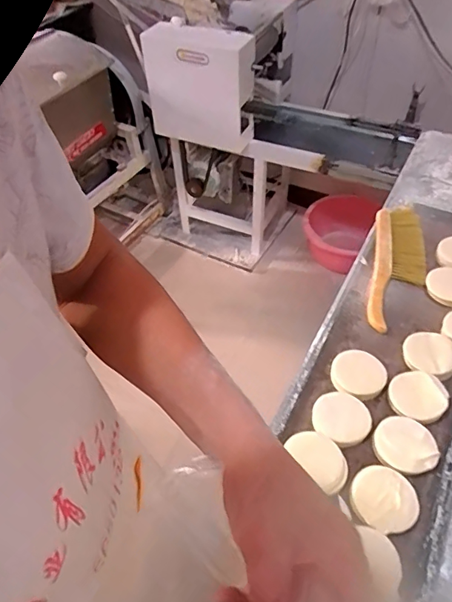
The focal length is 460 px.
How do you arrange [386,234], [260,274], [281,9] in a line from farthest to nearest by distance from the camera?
[260,274], [281,9], [386,234]

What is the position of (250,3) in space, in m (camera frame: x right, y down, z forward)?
(0.086, -1.042, 1.609)

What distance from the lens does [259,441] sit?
33.0 cm

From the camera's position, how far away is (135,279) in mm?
427

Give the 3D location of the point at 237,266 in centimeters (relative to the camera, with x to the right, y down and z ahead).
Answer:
(5.5, -16.2, 213.5)

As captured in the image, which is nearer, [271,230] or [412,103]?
[412,103]

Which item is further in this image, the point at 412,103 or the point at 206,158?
the point at 206,158

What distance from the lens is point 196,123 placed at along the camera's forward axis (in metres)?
1.623

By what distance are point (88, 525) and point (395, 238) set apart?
83.7 centimetres

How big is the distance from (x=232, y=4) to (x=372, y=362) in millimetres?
1446

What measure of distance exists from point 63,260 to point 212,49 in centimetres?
131.3

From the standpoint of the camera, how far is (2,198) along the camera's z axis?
0.898ft

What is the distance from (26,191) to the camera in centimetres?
29.6

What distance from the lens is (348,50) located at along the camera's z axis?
1710 millimetres

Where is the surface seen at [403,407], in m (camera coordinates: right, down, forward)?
(0.284, 0.170, 0.731)

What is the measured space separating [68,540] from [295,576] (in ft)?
0.542

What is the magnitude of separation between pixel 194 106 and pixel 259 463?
1.490m

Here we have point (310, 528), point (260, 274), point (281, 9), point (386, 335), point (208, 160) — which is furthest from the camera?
point (260, 274)

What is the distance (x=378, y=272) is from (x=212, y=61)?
3.124 feet

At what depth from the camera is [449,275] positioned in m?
0.917

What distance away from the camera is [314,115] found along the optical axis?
1.884 m

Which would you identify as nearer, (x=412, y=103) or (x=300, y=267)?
(x=412, y=103)

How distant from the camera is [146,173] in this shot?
2374 millimetres
